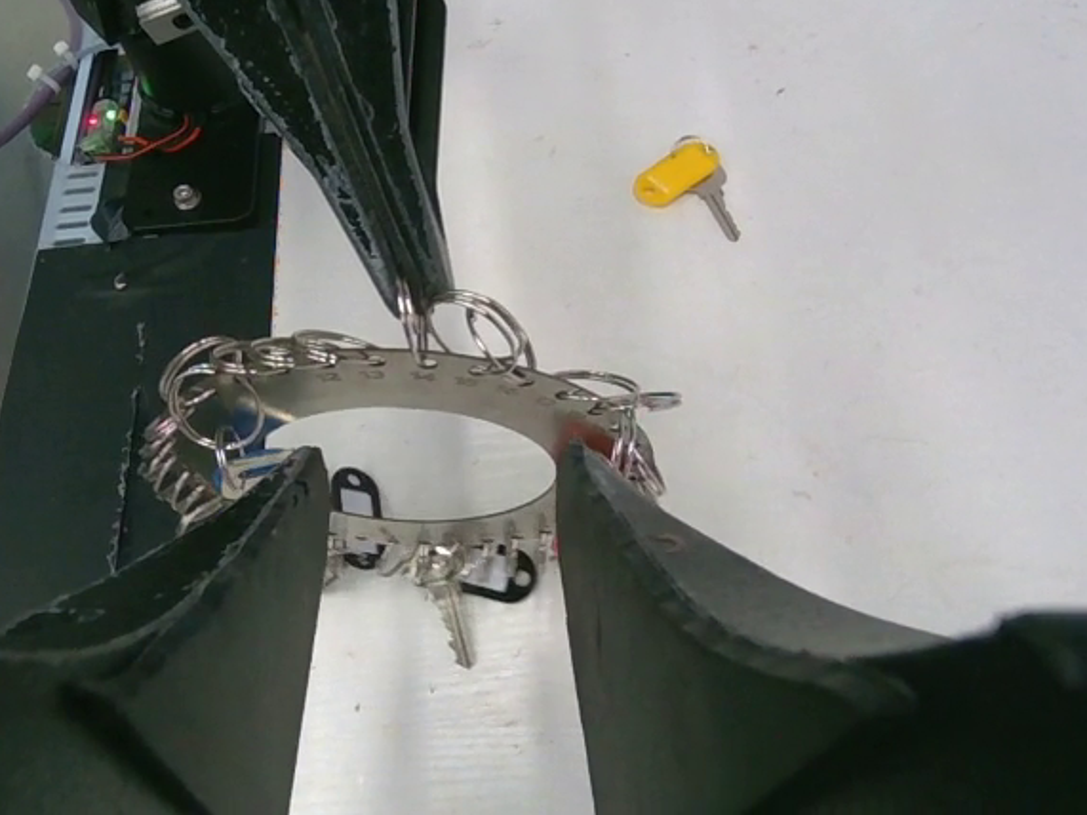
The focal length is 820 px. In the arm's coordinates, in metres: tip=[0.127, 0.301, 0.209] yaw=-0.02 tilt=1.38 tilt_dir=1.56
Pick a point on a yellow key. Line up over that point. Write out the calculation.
Yellow key: pixel (686, 172)
Spot straight below the gripper: (481, 649)
Offset right in the picture ≈ 0.107 m
Offset up in the picture ≈ 0.226 m
Picture right, in the arm's axes = (cos(yaw), sin(yaw)) = (cos(-0.02), sin(-0.02)) = (1.000, -0.020)
Picture up, in the arm's axes = (-sin(yaw), cos(yaw)) = (0.020, 1.000)
Move = offset right × picture right + offset up × picture up = 0.107 × (1.000, -0.020) + 0.226 × (0.020, 1.000) = (0.112, 0.224) m
New position = tip + move = (0.127, 0.301) + (0.112, 0.224) = (0.239, 0.525) m
Length of the move = √(0.112² + 0.224²) = 0.250 m
Lined up already (within 0.02 m)? 0.250 ≥ 0.02, so no
